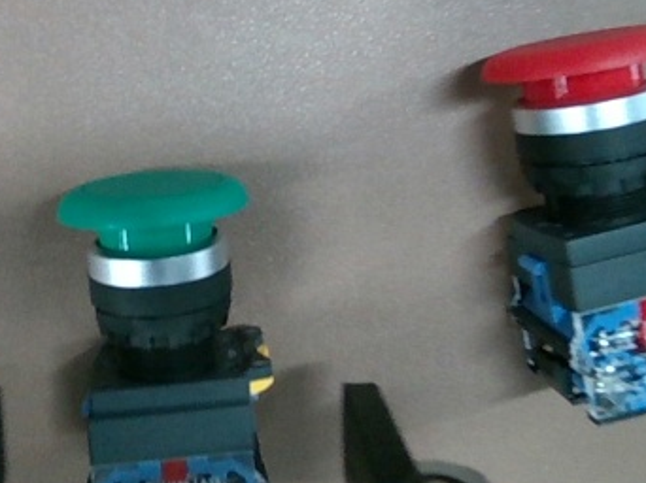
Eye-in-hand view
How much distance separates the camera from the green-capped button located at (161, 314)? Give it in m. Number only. 0.143
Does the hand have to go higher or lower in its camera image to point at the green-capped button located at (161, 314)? up
